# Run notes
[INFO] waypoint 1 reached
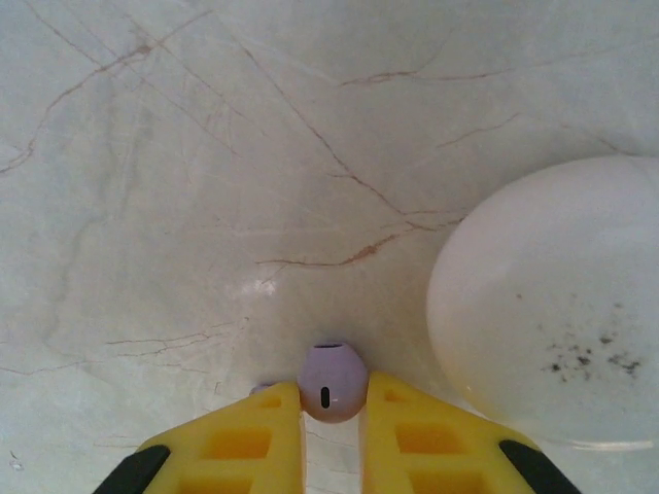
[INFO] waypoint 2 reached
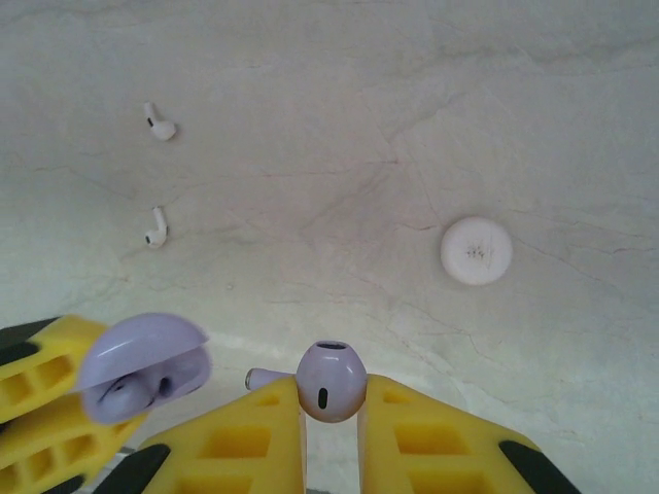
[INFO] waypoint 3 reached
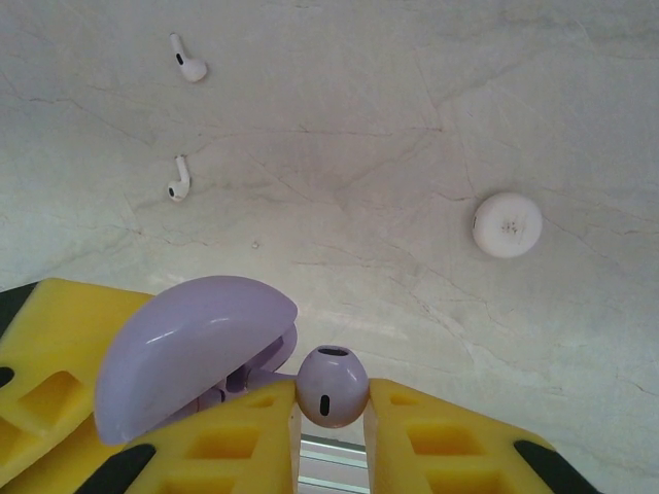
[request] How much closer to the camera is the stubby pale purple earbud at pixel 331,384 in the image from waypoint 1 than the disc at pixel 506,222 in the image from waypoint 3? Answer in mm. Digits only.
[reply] 205
